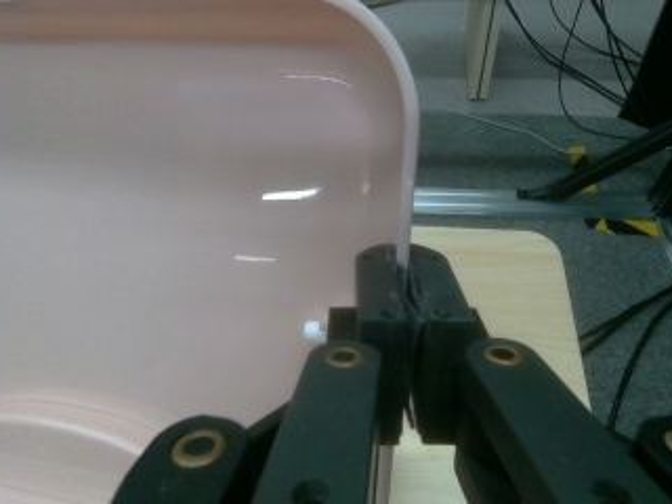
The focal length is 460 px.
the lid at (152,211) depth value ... 18.2 cm
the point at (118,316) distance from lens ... 18.8 cm
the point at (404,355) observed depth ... 7.8 cm
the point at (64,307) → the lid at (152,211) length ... 5.7 cm
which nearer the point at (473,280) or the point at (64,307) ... The point at (64,307)
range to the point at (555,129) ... 134.6 cm
